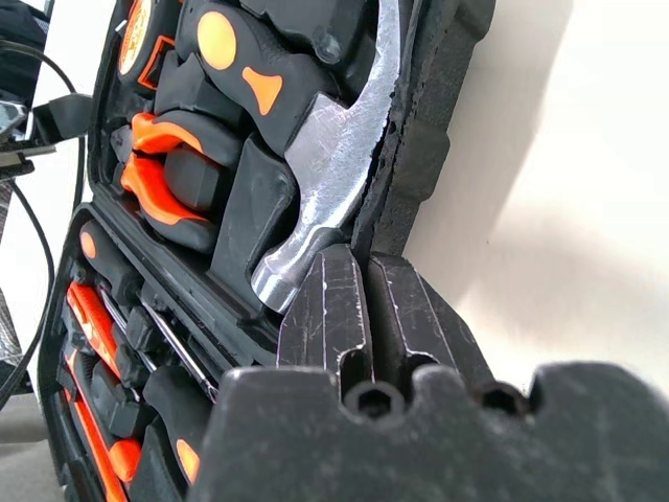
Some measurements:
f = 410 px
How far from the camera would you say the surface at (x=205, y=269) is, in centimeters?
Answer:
The depth is 15.8 cm.
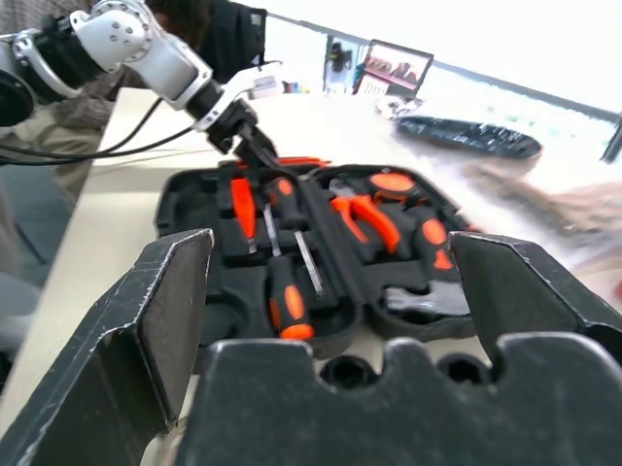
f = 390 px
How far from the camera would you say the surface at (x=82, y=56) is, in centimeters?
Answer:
The depth is 35.4 cm.
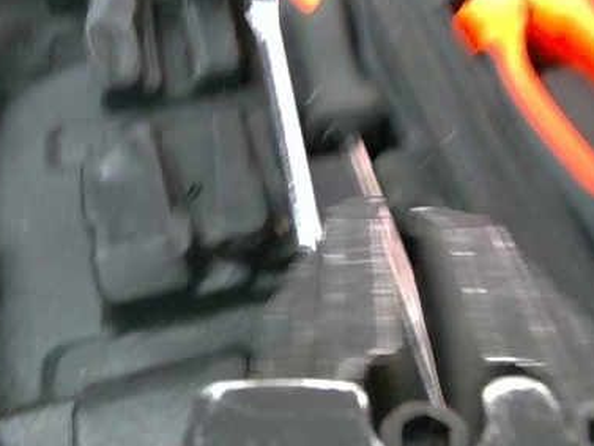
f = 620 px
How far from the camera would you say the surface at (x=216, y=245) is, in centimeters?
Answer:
The depth is 14.7 cm.
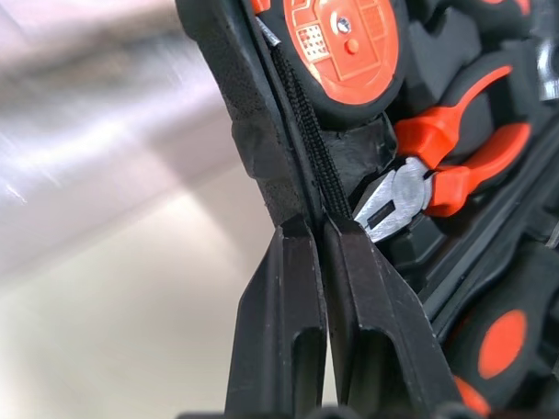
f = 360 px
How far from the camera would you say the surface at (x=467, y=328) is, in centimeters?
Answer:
The depth is 13.0 cm.
